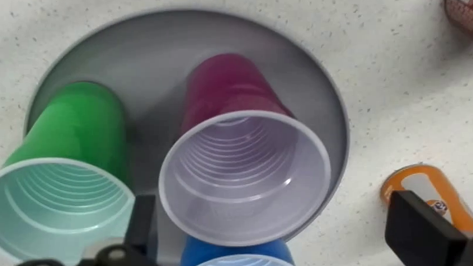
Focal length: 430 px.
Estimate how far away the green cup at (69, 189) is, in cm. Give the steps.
True size ≈ 11.7 cm
Opposite edges: (15, 259), (124, 121)
Size in pixels = sqrt((124 - 15)^2 + (259 - 121)^2) = 176 px
Depth = focal length * true size / size in pixels = 430 * 11.7 / 176 = 28.6 cm
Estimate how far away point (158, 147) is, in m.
0.361
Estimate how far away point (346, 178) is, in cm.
39.0
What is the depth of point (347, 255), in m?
0.455
